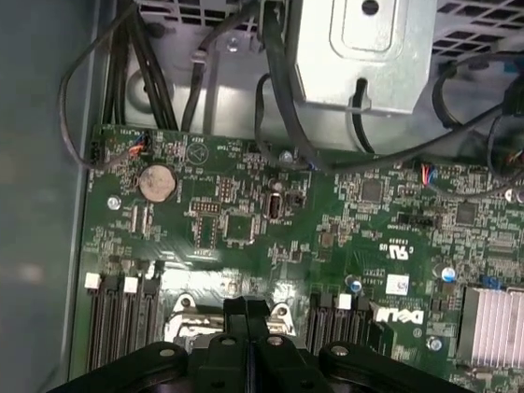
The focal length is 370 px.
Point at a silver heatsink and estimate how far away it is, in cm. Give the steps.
Position in the image: (491, 337)
Opposite edges: (490, 366), (495, 290)
Apparent size = sqrt((495 - 490)^2 + (366 - 290)^2) = 76 px
Real size ≈ 4.5 cm
Depth = focal length * real size / apparent size = 370 * 4.5 / 76 = 21.9 cm
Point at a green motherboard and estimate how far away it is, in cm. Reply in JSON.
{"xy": [389, 266], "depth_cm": 21.9}
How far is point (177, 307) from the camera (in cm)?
21.5
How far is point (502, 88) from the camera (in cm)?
23.3
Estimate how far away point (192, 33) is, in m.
0.227
